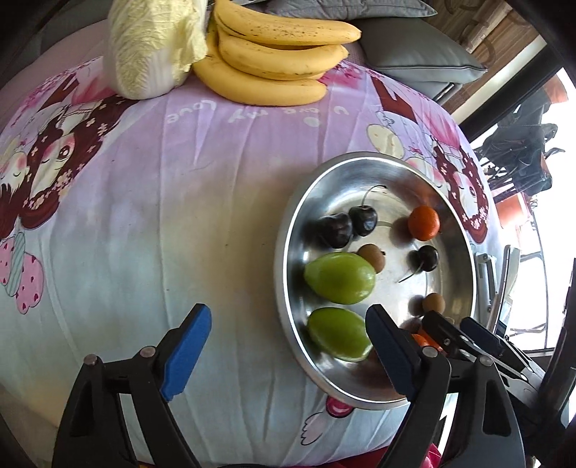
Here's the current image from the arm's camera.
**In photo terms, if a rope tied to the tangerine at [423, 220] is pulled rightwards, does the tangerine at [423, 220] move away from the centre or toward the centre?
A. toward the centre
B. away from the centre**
B.

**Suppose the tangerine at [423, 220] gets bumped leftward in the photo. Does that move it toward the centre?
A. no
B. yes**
B.

